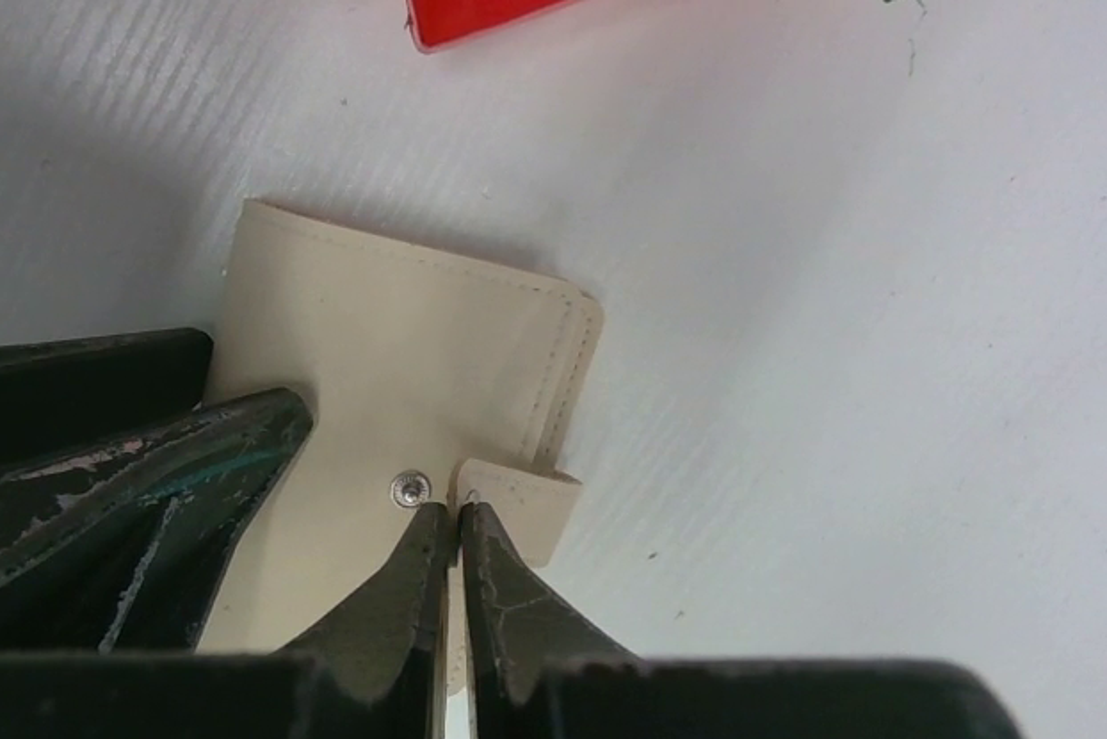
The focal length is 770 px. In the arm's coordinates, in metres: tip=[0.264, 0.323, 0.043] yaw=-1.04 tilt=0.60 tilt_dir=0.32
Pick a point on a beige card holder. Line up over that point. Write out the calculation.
Beige card holder: at (431, 346)
Where the gripper would land: (441, 474)
Offset right in the picture ~ -0.002 m
Offset up in the picture ~ 0.029 m
Picture right, in the arm's axes = (cos(yaw), sin(yaw)) = (cos(-1.04), sin(-1.04)) = (0.506, -0.862)
Picture up, in the arm's axes = (-sin(yaw), cos(yaw)) = (0.862, 0.506)
Move = offset right * picture right + offset up * picture up = -0.002 * (0.506, -0.862) + 0.029 * (0.862, 0.506) = (0.024, 0.016) m
New position = tip + move = (0.264, 0.323) + (0.024, 0.016) = (0.288, 0.339) m
Distance to move = sqrt(0.024**2 + 0.016**2) = 0.029 m
Lined up to begin with (within 0.02 m)? 0.029 >= 0.02, so no
